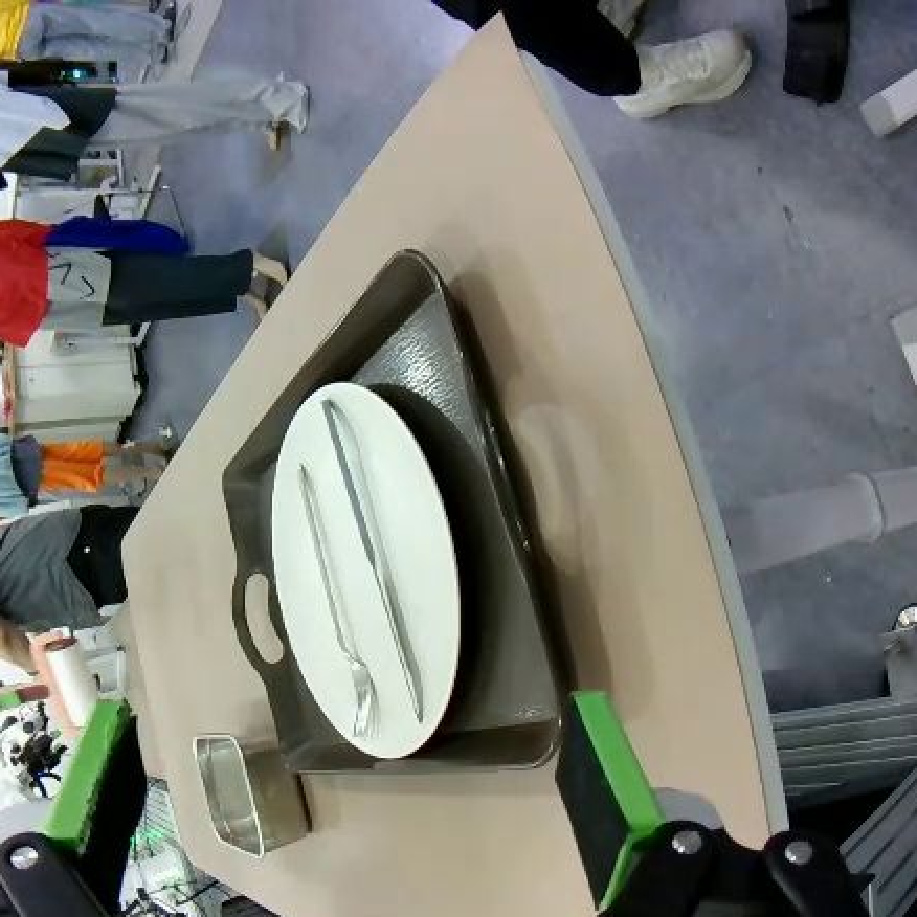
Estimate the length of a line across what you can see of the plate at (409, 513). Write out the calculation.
Actual size ≈ 25.5 cm
Edge pixels: (346, 384), (384, 757)
Size in the image = √((384 - 346)² + (757 - 384)²) = 375 px
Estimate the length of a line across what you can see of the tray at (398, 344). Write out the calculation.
Actual size ≈ 29.5 cm
Edge pixels: (328, 337), (428, 772)
Size in the image = √((428 - 328)² + (772 - 337)²) = 446 px
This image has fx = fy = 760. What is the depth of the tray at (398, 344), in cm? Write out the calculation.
Depth = focal length × actual size / size in the image = 760 × 29.5 / 446 = 50.3 cm
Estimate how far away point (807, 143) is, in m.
0.944
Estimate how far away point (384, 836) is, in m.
0.571
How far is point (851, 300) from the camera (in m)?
0.937
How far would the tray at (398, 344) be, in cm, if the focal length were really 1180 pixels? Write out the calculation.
Depth = focal length × actual size / size in the image = 1180 × 29.5 / 446 = 78.0 cm
